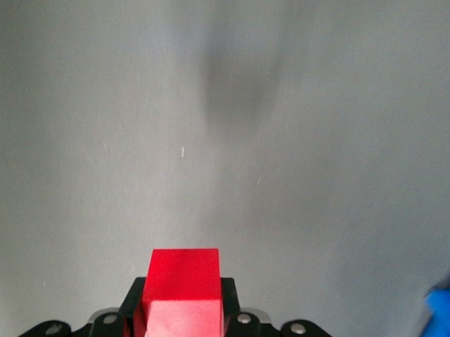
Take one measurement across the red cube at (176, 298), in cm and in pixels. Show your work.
Real size ~ 3.3 cm
Opposite edges: (142, 299), (221, 298)
Size in the image = sqrt((221 - 142)**2 + (299 - 298)**2) = 79 px
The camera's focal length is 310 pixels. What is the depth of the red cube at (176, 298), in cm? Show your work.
Depth = focal length * real size / size in the image = 310 * 3.3 / 79 = 12.9 cm
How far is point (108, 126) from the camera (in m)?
0.237
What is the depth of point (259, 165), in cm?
25.2
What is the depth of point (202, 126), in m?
0.236
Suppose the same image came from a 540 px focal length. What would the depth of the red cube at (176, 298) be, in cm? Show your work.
Depth = focal length * real size / size in the image = 540 * 3.3 / 79 = 22.6 cm
